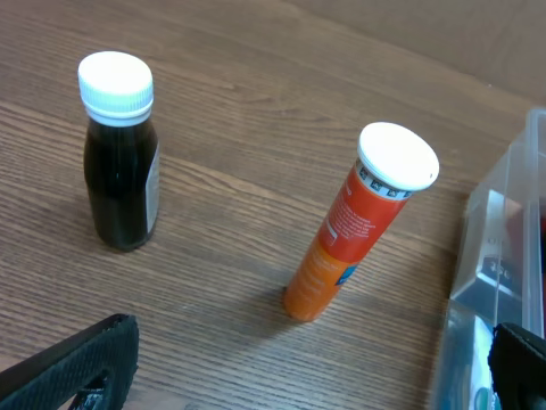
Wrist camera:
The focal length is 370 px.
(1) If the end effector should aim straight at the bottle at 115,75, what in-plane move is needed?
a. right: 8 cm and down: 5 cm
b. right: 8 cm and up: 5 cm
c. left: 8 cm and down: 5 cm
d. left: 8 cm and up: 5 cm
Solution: d
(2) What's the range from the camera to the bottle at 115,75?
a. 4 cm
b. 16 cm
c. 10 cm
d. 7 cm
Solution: b
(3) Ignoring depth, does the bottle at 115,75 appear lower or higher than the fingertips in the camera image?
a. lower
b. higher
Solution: b
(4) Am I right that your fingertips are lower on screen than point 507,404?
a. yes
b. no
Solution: b
